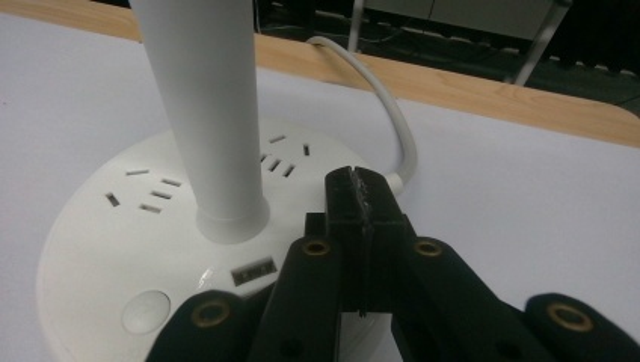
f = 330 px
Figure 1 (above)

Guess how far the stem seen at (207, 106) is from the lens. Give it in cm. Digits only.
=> 7.1
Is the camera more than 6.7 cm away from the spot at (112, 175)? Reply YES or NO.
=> YES.
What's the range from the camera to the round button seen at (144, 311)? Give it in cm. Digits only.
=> 8.8
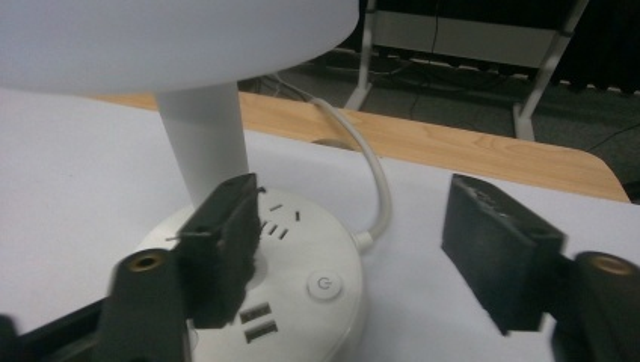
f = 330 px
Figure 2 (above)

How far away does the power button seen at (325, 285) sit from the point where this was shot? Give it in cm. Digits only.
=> 14.9
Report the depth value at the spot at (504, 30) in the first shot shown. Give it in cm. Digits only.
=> 137.6
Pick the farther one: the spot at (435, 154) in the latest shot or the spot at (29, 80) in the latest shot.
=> spot at (435, 154) in the latest shot
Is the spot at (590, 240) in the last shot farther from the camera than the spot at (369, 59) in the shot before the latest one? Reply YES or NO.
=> NO.
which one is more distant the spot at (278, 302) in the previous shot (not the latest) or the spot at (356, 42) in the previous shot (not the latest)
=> spot at (356, 42) in the previous shot (not the latest)
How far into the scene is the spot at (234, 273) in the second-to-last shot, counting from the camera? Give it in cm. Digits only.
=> 9.7
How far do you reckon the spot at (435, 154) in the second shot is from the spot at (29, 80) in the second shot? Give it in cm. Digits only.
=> 30.3
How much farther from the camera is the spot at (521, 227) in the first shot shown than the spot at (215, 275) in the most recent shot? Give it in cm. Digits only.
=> 9.0
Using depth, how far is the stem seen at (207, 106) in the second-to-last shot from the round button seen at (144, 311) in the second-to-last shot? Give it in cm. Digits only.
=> 5.9
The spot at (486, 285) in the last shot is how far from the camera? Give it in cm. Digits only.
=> 7.7
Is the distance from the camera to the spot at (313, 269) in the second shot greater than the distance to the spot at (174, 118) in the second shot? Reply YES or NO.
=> YES.
